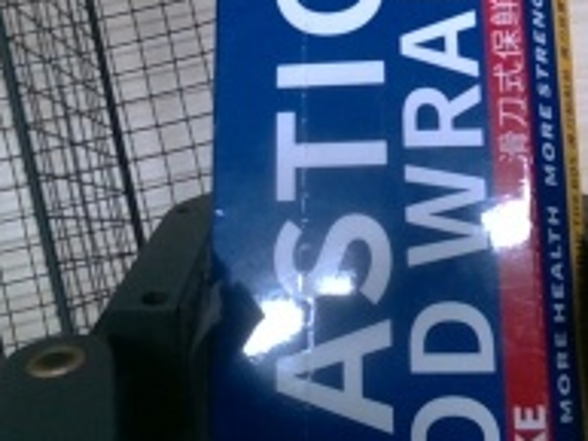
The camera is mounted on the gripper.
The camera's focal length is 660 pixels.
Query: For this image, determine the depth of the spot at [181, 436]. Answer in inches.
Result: 3.1 inches.
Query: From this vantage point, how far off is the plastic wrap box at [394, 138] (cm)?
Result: 8.2 centimetres.
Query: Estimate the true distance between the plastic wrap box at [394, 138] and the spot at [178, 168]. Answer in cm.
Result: 24.6 centimetres.
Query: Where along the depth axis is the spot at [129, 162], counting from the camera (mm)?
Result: 318 millimetres.
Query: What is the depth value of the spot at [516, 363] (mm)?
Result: 78 millimetres.
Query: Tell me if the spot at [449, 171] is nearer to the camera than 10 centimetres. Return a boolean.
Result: True
